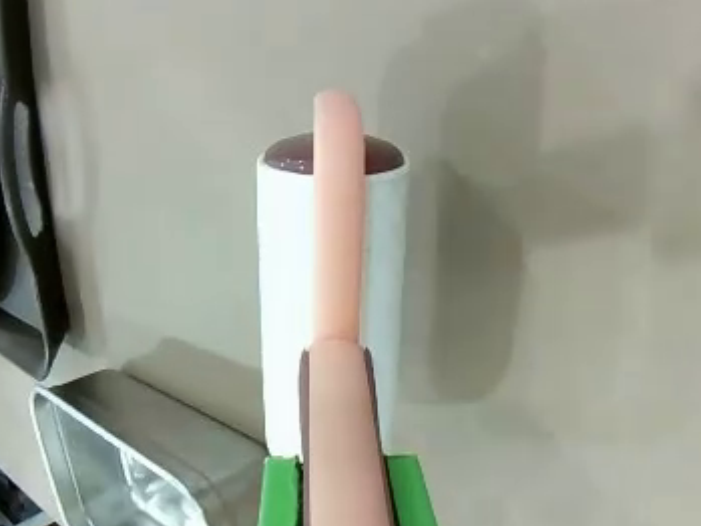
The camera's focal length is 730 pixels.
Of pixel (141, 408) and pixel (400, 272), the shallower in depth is pixel (400, 272).
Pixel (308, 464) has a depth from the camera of 5.7 in.
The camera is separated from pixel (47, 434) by 16.4 in.
